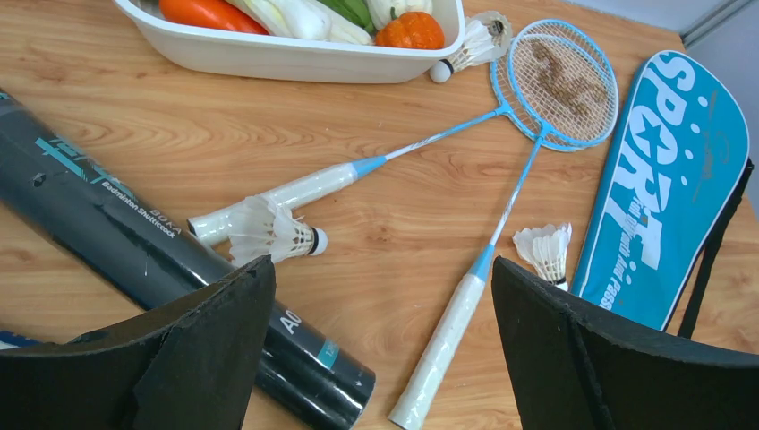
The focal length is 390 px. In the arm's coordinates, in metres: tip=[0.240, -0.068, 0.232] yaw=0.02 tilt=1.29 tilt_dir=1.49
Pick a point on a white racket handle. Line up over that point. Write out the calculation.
White racket handle: at (414, 402)
Spot straight below the gripper: (310, 320)
Offset right in the image ≈ 0.100 m
Offset up in the image ≈ -0.062 m
Image right, in the arm's axes = (cos(yaw), sin(yaw)) = (cos(0.02), sin(0.02)) = (1.000, 0.020)
Image up, in the arm's axes = (-sin(yaw), cos(yaw)) = (-0.020, 1.000)
Move = offset right × image right + offset up × image up = 0.100 × (1.000, 0.020) + (-0.062) × (-0.020, 1.000) = (0.101, -0.060) m
Goal = tip + move = (0.240, -0.068) + (0.101, -0.060) = (0.341, -0.128) m
Distance to move = √(0.101² + (-0.060)²) = 0.117 m
Lined up before the move (within 0.02 m)? 0.117 ≥ 0.02, so no
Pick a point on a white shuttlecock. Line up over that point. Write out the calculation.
White shuttlecock: at (541, 244)
Spot straight below the gripper: (310, 320)
Offset right in the image ≈ 0.243 m
Offset up in the image ≈ 0.093 m
Image right, in the arm's axes = (cos(yaw), sin(yaw)) = (cos(0.02), sin(0.02)) = (1.000, 0.020)
Image up, in the arm's axes = (-sin(yaw), cos(yaw)) = (-0.020, 1.000)
Move = offset right × image right + offset up × image up = 0.243 × (1.000, 0.020) + 0.093 × (-0.020, 1.000) = (0.241, 0.098) m
Goal = tip + move = (0.240, -0.068) + (0.241, 0.098) = (0.481, 0.030) m
Distance to move = √(0.241² + 0.098²) = 0.260 m
Lined up before the move (within 0.02 m)? 0.260 ≥ 0.02, so no
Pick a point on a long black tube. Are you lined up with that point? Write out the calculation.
Long black tube: at (59, 190)
Spot straight below the gripper: (310, 320)
Offset right in the image ≈ -0.182 m
Offset up in the image ≈ 0.076 m
Image right, in the arm's axes = (cos(yaw), sin(yaw)) = (cos(0.02), sin(0.02)) = (1.000, 0.020)
Image up, in the arm's axes = (-sin(yaw), cos(yaw)) = (-0.020, 1.000)
Move = offset right × image right + offset up × image up = -0.182 × (1.000, 0.020) + 0.076 × (-0.020, 1.000) = (-0.184, 0.072) m
Goal = tip + move = (0.240, -0.068) + (-0.184, 0.072) = (0.056, 0.004) m
Distance to move = √((-0.184)² + 0.072²) = 0.198 m
Lined up (within 0.02 m)? 0.198 ≥ 0.02, so no
